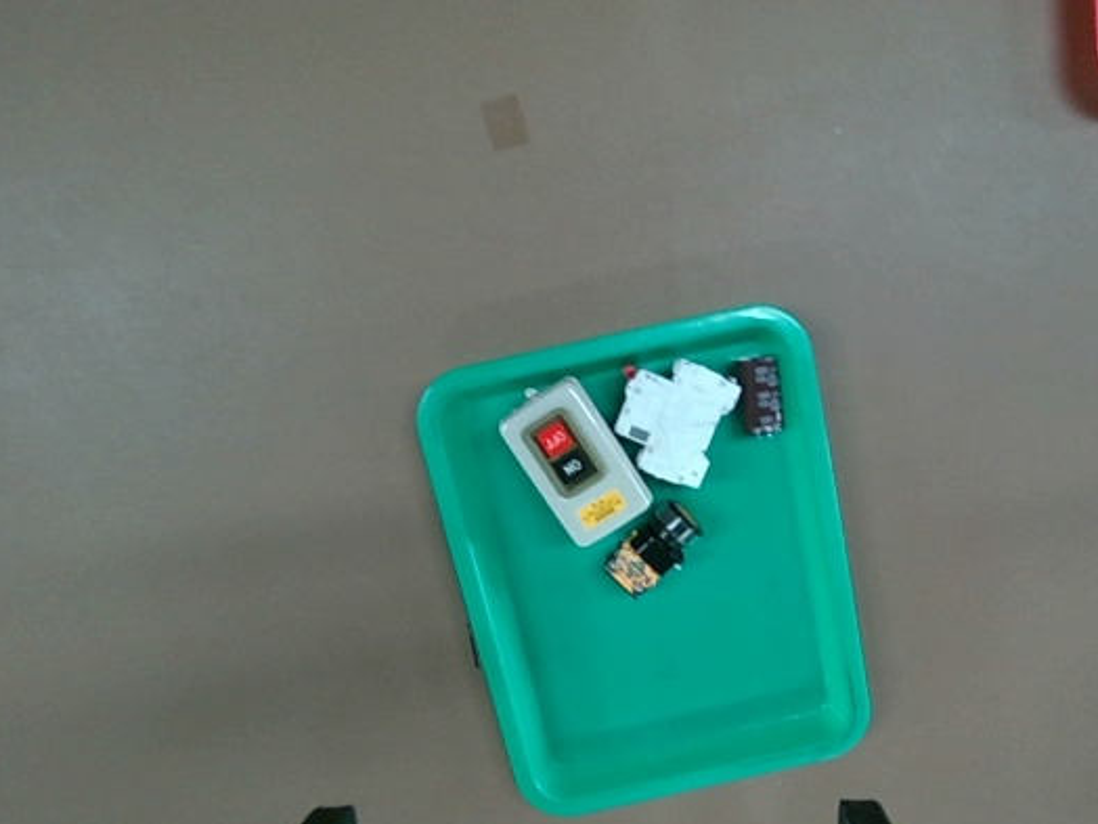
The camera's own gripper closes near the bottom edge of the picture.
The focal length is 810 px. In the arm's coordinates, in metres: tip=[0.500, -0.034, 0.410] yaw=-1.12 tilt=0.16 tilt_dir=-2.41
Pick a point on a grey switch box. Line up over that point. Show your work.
Grey switch box: pixel (573, 460)
Spot straight below the gripper: (611, 473)
Error right in the picture ≈ -0.024 m
Error up in the picture ≈ 0.010 m
Picture right, in the arm's axes = (cos(yaw), sin(yaw)) = (cos(-1.12), sin(-1.12)) = (0.436, -0.900)
Picture up, in the arm's axes = (-sin(yaw), cos(yaw)) = (0.900, 0.436)
Move = error right × picture right + error up × picture up = -0.024 × (0.436, -0.900) + 0.010 × (0.900, 0.436) = (-0.001, 0.026) m
New position = tip + move = (0.500, -0.034) + (-0.001, 0.026) = (0.499, -0.008) m
Length of the move = √((-0.001)² + 0.026²) = 0.026 m
Already lined up (within 0.02 m)? 0.026 ≥ 0.02, so no
